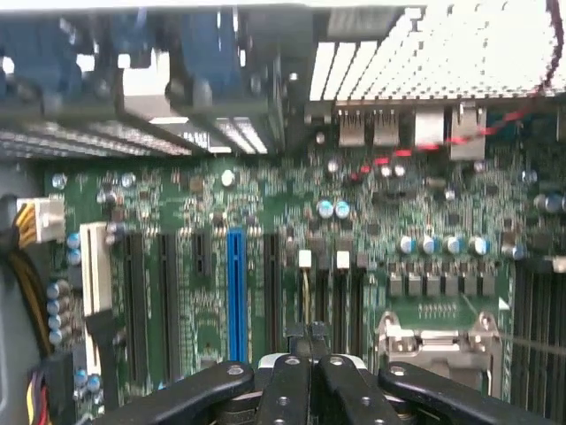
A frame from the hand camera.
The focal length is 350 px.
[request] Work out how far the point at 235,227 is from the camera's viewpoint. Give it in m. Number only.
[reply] 0.203
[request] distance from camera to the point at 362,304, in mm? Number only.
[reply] 201
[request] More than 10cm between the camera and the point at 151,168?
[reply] Yes
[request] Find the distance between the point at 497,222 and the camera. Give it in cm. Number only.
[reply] 19.8
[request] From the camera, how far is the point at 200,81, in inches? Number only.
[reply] 3.4
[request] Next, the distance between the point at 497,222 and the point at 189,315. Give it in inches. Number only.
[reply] 7.4
